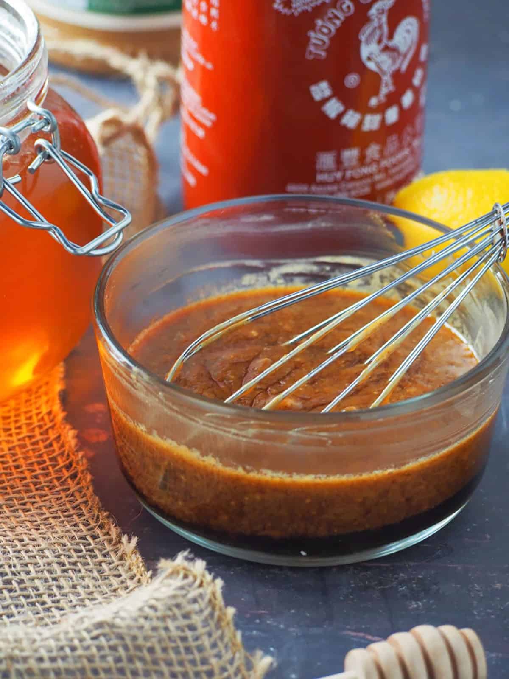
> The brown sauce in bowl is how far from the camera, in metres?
0.411 m
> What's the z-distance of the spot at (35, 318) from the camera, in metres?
0.468 m
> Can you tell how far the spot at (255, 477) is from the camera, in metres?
0.412 m
